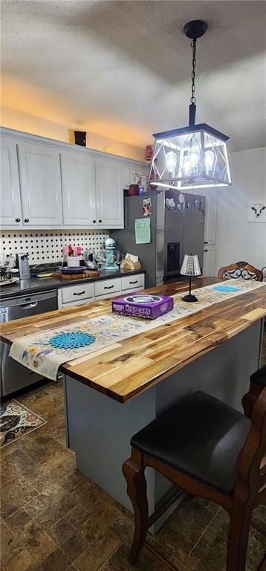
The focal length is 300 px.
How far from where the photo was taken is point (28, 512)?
146 cm

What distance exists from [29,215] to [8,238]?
0.34 metres

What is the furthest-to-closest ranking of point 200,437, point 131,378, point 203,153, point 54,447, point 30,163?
point 30,163 → point 54,447 → point 203,153 → point 200,437 → point 131,378

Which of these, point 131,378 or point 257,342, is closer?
point 131,378

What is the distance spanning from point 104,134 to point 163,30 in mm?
2046

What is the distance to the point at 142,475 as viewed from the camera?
114 cm

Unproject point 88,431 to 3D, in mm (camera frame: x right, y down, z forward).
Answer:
(-223, 736, 1536)

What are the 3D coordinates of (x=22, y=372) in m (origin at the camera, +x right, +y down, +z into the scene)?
(-0.89, 0.70, 2.46)

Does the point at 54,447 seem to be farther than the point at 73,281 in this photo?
No

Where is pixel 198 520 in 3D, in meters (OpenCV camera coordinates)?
(0.30, 1.08, 1.40)

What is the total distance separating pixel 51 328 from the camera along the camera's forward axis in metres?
1.38

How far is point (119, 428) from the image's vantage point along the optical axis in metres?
1.38

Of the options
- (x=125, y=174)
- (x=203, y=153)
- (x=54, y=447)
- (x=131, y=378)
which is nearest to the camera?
(x=131, y=378)

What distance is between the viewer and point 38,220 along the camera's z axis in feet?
9.10

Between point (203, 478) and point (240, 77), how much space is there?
2.52m

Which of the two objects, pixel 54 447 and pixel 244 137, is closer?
pixel 54 447

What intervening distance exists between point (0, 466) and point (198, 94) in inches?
118

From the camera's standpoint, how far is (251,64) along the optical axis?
2.04 m

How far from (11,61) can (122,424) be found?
230 cm

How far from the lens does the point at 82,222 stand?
126 inches

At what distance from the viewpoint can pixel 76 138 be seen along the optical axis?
10.5 feet

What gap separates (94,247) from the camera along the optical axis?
12.3 feet

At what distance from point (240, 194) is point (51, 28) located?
11.2 ft
